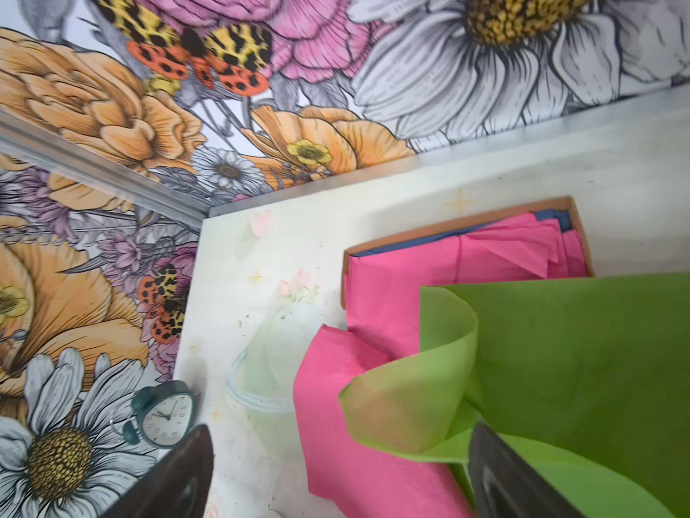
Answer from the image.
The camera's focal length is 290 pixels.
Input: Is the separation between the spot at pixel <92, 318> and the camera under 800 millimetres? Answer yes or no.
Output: Yes
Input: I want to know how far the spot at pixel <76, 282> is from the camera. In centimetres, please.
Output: 47.4 centimetres
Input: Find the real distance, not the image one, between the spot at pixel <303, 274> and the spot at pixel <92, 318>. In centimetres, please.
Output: 38.6 centimetres
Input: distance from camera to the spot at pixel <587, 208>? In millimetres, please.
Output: 266 millimetres
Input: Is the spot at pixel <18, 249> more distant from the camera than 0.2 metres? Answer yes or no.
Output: Yes
